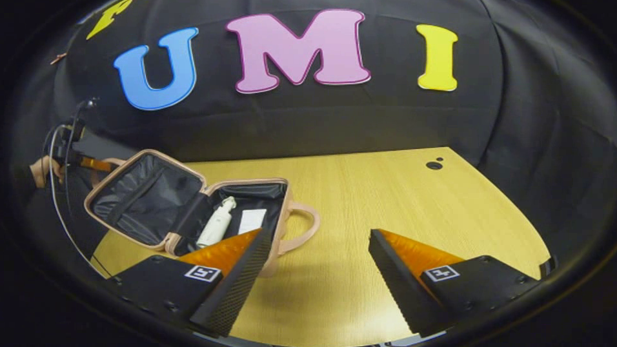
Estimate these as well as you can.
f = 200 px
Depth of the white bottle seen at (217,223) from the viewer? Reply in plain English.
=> Somewhere near 39.3 cm.
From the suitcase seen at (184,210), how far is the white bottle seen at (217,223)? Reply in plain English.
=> Just about 9.2 cm.
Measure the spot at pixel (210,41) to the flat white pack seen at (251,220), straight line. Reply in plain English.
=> Looks like 56.4 cm.
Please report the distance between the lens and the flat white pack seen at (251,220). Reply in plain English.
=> About 42.9 cm.
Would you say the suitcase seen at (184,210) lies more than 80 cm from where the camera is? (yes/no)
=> No.
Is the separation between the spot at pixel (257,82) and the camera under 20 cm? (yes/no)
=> No.
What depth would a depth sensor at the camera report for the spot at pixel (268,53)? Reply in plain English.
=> It's 40.6 cm away.
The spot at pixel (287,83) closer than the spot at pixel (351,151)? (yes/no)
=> Yes.
